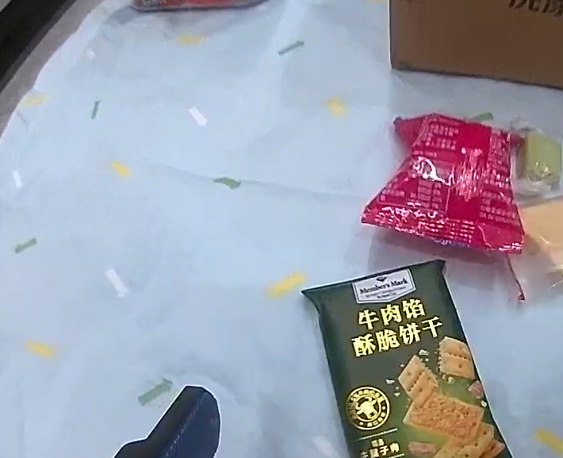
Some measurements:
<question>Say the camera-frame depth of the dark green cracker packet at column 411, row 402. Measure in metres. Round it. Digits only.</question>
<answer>0.14</answer>
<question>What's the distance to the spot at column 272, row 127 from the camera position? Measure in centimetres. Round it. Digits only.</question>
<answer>23</answer>
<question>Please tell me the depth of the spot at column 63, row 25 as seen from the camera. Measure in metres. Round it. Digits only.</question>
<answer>1.22</answer>
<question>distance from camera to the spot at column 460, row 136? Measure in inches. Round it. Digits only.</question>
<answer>7</answer>
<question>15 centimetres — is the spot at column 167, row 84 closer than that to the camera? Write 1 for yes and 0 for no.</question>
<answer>0</answer>
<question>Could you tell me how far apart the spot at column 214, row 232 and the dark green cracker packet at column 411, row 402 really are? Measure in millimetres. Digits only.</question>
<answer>108</answer>
